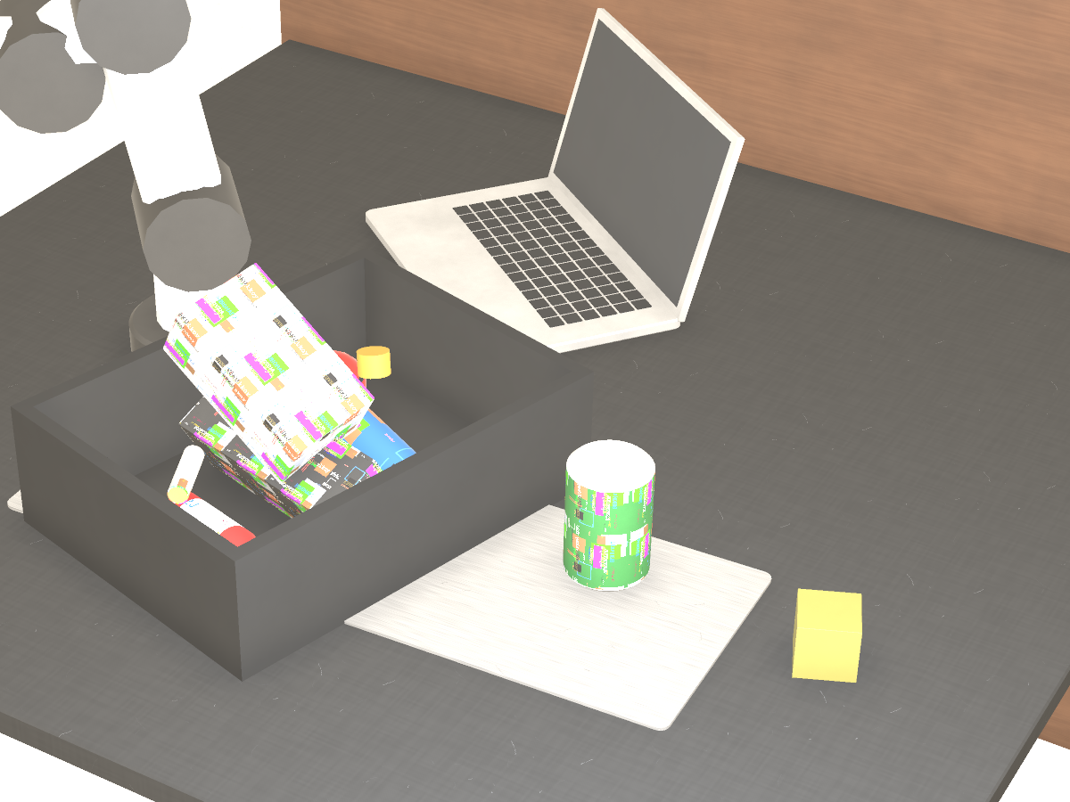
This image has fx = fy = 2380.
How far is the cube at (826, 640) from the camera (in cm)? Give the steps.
Real span ≈ 7.0 cm
Opposite edges: (823, 679), (831, 592)
Apparent span = √((831 − 823)² + (679 − 592)²) = 87 px
Depth = focal length × real span ÷ apparent span = 2380 × 7.0 ÷ 87 = 191.5 cm
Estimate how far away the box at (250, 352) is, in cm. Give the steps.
Real span ≈ 16.1 cm
Opposite edges: (203, 297), (328, 442)
Apparent span = √((328 − 203)² + (442 − 297)²) = 191 px
Depth = focal length × real span ÷ apparent span = 2380 × 16.1 ÷ 191 = 200.6 cm
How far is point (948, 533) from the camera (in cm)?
208.8
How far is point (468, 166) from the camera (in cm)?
265.2
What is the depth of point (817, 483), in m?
2.15
